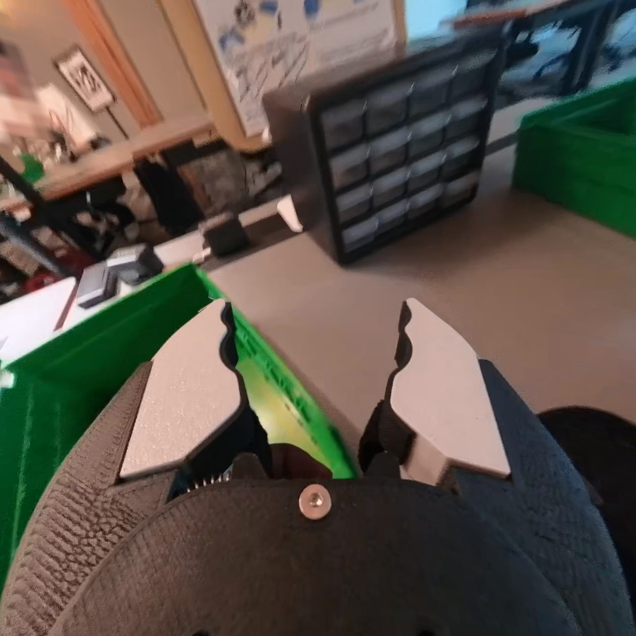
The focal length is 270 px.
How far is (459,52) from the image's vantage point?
11.54 inches

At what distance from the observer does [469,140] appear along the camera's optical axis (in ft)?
1.233

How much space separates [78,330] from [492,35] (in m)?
0.560

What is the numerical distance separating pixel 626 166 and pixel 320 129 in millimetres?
363

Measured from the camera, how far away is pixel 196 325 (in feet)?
0.341

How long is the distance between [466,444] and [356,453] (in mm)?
196

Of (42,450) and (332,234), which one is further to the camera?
(332,234)

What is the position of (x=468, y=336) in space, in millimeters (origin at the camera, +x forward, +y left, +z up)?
(290, -164, -20)

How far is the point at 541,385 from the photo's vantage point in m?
0.240

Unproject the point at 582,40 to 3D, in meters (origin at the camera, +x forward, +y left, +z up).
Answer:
(2.139, -2.118, 2.224)

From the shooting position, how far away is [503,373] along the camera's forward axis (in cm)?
25.5

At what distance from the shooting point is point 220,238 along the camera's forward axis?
497 millimetres

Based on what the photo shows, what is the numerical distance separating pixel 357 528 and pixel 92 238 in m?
2.821

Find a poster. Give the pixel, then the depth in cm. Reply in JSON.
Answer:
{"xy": [292, 44], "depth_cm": 39.5}

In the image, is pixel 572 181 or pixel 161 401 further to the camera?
pixel 572 181

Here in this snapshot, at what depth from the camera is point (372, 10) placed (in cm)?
40.3

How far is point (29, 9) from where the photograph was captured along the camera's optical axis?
7.468 feet

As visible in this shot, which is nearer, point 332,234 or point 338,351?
point 338,351
